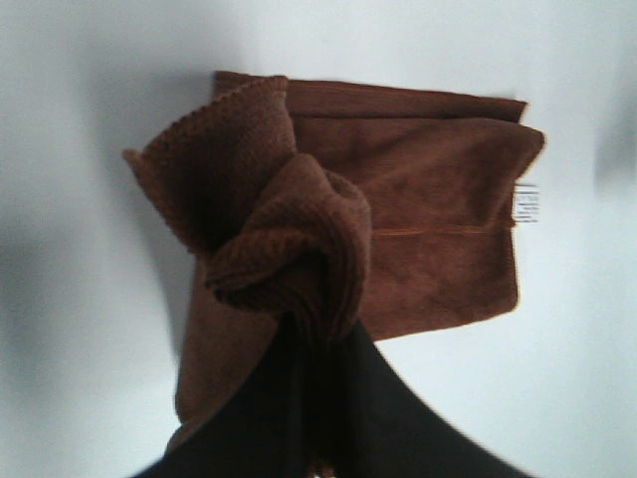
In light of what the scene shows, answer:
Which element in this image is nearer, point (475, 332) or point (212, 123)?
point (212, 123)

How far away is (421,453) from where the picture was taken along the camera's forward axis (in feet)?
0.209

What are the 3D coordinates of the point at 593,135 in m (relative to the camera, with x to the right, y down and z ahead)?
(0.190, -0.056, 0.341)

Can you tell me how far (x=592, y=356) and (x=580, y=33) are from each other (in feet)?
0.774

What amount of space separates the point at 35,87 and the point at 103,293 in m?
0.090

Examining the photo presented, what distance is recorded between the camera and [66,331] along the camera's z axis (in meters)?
0.216

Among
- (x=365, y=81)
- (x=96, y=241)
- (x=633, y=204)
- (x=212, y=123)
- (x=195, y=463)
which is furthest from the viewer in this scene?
(x=633, y=204)

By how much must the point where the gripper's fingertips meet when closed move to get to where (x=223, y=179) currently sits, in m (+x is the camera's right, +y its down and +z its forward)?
(-0.024, -0.041, 0.004)

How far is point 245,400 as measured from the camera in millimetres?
79

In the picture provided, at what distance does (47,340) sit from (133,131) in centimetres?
9.7

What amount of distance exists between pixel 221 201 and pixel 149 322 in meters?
0.129

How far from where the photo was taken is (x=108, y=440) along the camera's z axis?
0.757 feet

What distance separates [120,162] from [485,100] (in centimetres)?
20.7

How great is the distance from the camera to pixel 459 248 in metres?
0.303

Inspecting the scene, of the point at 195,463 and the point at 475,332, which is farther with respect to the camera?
the point at 475,332

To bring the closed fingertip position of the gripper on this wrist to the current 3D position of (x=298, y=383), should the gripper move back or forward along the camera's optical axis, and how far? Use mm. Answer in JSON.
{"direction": "back", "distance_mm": 37}

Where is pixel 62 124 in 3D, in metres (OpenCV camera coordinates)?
(-0.104, -0.038, 0.204)

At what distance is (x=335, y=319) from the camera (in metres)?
0.100

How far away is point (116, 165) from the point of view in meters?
0.215

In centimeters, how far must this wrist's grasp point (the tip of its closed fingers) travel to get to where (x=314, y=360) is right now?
2.3

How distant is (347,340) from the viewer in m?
0.100

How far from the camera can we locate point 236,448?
0.065 meters

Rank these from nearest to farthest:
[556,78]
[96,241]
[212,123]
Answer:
[212,123] < [96,241] < [556,78]

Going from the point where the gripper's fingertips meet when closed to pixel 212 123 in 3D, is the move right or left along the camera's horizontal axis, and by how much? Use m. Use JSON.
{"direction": "left", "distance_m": 0.025}

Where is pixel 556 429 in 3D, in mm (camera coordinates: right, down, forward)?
(181, 160, 374)

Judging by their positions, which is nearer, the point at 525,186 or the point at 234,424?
the point at 234,424

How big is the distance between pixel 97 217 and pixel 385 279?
0.154 metres
